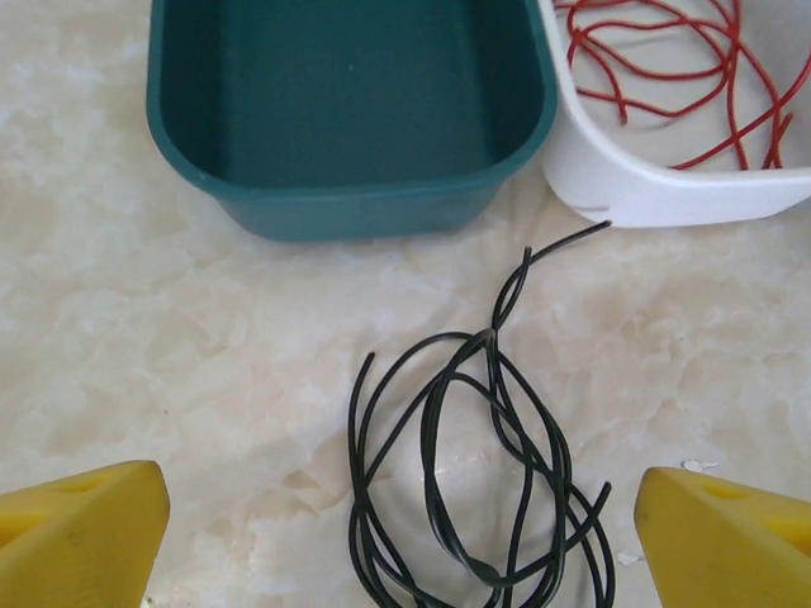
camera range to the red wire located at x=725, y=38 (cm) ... 29.7
